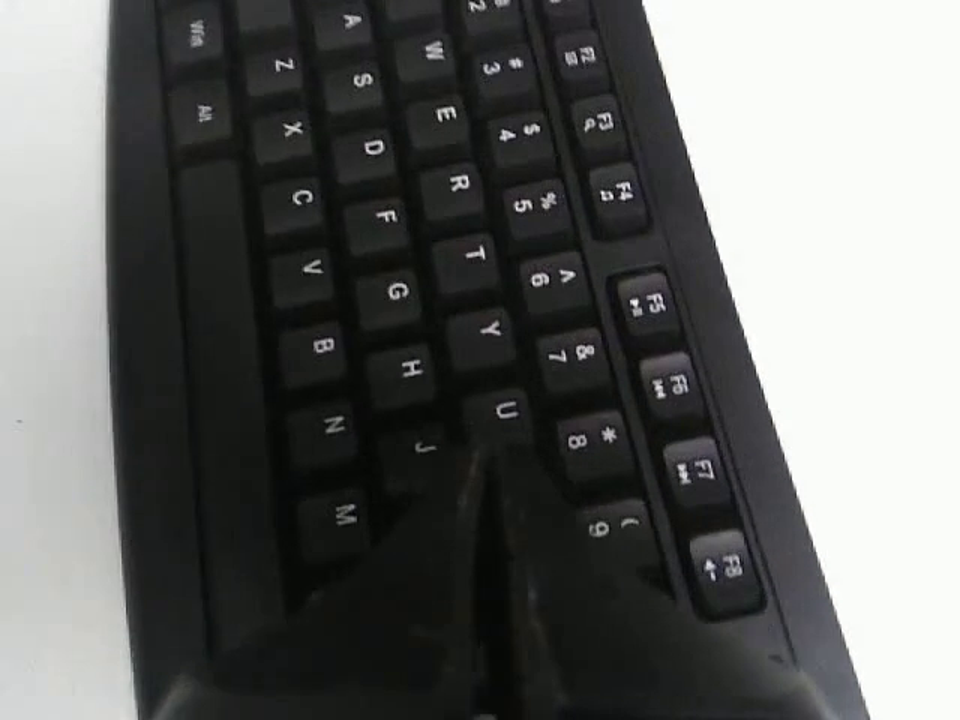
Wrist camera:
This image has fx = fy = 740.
### How far is the keyboard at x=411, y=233 laterally from where the fingertips are in centimeters? Return JSON. Positive means right.
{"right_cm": -1.7}

### From the fingertips, how far forward (along the gripper axis) is the keyboard in centimeters? Return JSON.
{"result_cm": 7.3}

